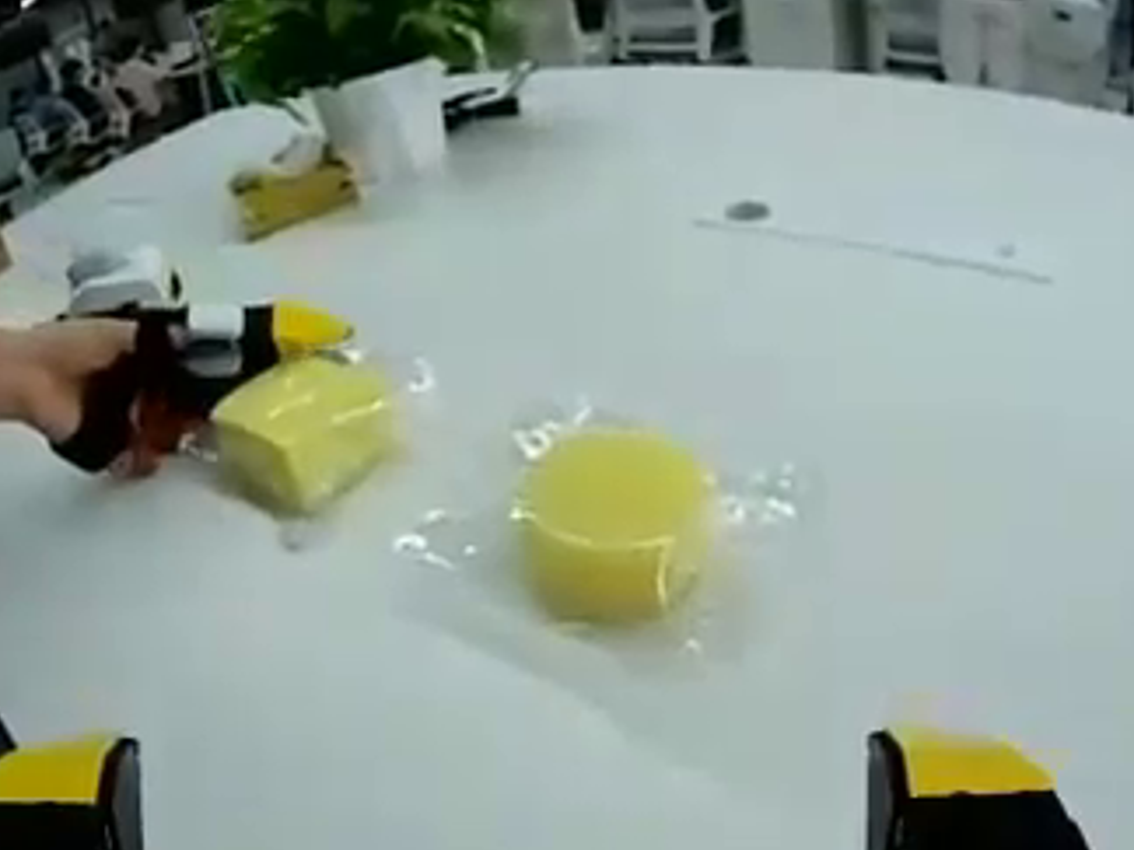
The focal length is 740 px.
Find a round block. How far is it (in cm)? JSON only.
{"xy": [614, 522], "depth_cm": 26.9}
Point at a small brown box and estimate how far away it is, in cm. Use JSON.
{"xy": [295, 197], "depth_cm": 74.0}
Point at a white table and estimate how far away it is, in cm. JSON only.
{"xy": [1058, 470], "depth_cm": 27.6}
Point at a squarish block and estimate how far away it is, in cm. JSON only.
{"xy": [306, 435], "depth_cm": 35.3}
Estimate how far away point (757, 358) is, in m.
0.395
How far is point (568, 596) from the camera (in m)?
0.283
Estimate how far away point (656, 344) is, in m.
0.427
